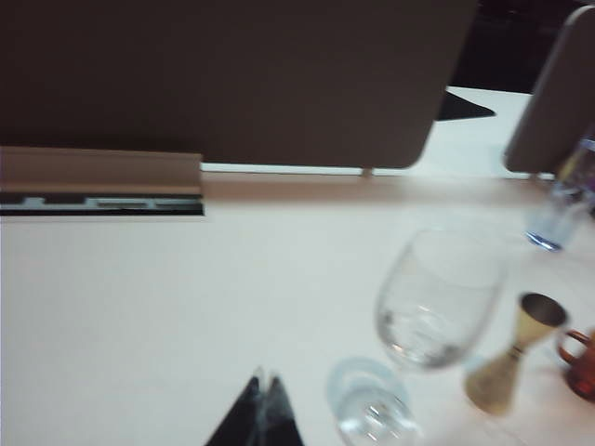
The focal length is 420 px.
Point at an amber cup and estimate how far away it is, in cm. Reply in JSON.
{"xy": [581, 372], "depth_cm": 45.0}
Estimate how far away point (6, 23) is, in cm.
52.0
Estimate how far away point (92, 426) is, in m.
0.35
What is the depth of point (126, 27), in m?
0.56
